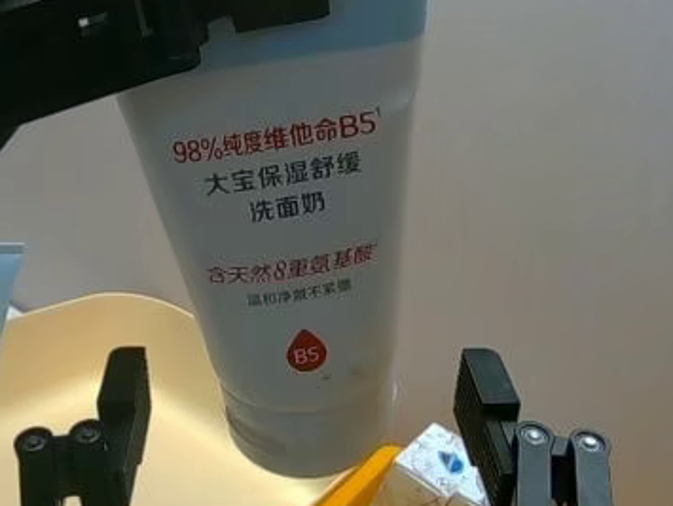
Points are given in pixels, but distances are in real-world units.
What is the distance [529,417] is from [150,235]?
0.313 meters

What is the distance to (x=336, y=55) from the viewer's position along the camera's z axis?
133 millimetres

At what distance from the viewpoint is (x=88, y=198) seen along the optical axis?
0.614m

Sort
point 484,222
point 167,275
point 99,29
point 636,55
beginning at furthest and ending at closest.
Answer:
point 167,275
point 484,222
point 636,55
point 99,29

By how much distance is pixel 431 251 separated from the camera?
0.477m

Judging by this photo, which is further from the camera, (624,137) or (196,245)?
(624,137)

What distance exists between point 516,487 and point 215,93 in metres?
0.093

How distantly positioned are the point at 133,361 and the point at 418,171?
1.088ft

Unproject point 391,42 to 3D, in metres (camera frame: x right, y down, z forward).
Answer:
(0.010, -0.038, 0.135)

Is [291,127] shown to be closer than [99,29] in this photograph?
No

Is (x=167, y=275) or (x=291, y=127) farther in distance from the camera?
(x=167, y=275)

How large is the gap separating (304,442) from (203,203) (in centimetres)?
7.0

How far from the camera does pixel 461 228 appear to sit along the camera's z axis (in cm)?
46.5

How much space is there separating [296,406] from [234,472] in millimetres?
377

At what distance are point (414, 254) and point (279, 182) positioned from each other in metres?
0.343

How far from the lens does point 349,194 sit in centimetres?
15.0

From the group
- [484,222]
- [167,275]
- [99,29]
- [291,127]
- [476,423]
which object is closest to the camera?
[99,29]

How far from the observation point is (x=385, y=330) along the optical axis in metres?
0.174

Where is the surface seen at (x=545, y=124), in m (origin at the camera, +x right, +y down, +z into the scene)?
(0.116, -0.073, 0.431)

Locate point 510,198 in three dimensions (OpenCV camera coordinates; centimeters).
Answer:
(10.1, -3.3, 44.8)

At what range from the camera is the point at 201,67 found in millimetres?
131

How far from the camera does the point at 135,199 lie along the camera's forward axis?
59.0 centimetres

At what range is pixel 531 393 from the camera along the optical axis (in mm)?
462
